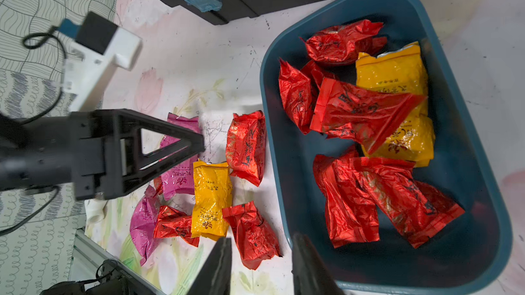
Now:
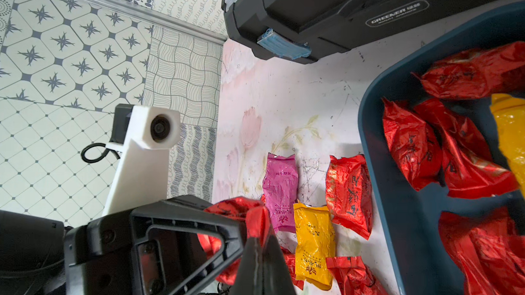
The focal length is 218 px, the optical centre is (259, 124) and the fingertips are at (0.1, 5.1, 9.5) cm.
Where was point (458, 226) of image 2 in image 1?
[325, 162]
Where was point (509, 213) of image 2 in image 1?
[356, 148]
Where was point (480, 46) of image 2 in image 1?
[345, 23]
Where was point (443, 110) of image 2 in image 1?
[320, 72]
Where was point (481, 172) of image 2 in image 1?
[343, 117]
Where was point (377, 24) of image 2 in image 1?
out of view
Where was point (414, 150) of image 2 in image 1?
[302, 101]
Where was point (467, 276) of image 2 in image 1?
[328, 196]
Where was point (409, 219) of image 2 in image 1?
[293, 162]
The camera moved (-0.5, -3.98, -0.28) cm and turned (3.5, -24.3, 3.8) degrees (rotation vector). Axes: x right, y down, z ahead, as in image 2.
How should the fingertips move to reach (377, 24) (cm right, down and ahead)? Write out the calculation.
In image 1: out of view, so can't triangulate
Estimated depth ≈ 25.8 cm
Right of the camera ≈ 14.0 cm
Down from the camera ≈ -11.0 cm
Offset = (right, down, depth) - fingertips = (14.0, -11.0, 25.8) - (0.1, 5.1, 9.5) = (13.9, -16.1, 16.3) cm
If I closed now, would that point be between the fingertips? no
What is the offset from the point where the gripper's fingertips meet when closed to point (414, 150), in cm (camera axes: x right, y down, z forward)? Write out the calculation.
In image 1: (302, 101)
Lens distortion: small, but non-square pixels can throw off triangulation
Estimated depth ≈ 20.3 cm
Right of the camera = (x - centre x) * depth / focal length = (414 - 259) * 20.3 / 218 = 14.4 cm
Down from the camera = (y - centre y) * depth / focal length = (150 - 124) * 20.3 / 218 = 2.4 cm
Offset = (right, down, depth) - fingertips = (14.4, 2.4, 20.3) - (0.1, 5.1, 9.5) = (14.3, -2.7, 10.8) cm
If I closed now, would that point be between the fingertips? no
